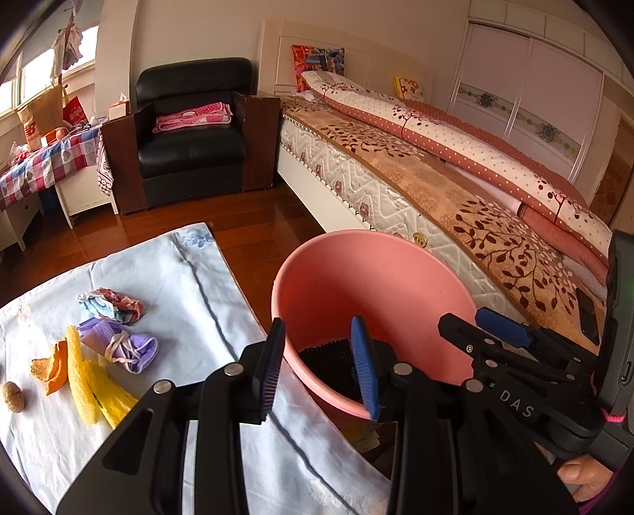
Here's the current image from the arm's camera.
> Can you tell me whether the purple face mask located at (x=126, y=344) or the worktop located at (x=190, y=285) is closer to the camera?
The purple face mask.
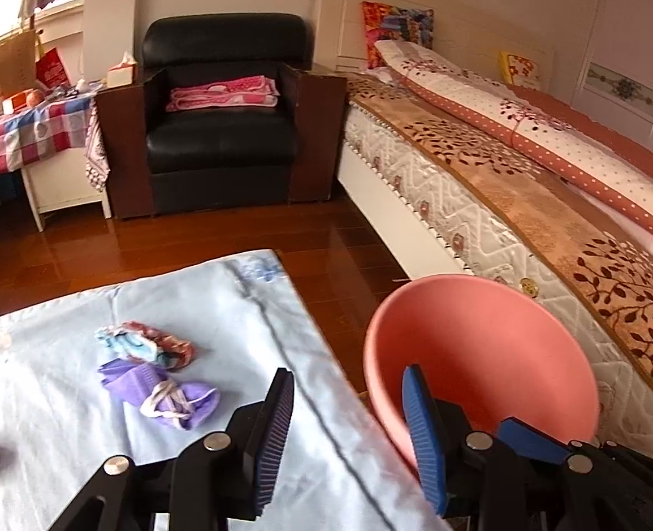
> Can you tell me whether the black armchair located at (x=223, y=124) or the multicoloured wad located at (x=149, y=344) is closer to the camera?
The multicoloured wad.
